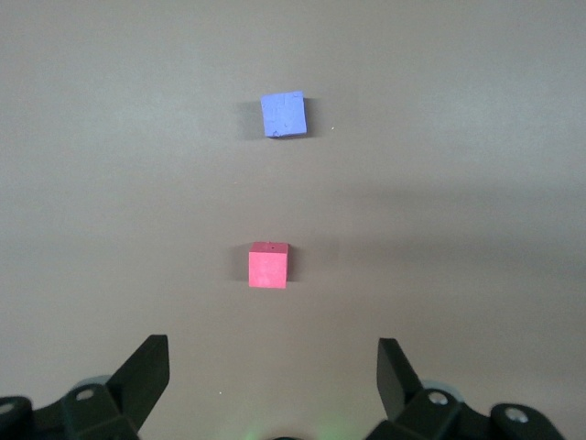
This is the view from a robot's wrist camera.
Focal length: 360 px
the pinkish-red block at pixel 267,257 left or right of hand = Left
the purple-blue block at pixel 284,110 forward separation from the fingertips along the tool axis = 0.370 m
depth reading for the pinkish-red block at pixel 267,257 = 0.564 m
Wrist camera up/down from the tool axis toward the purple-blue block at pixel 284,110 = Up
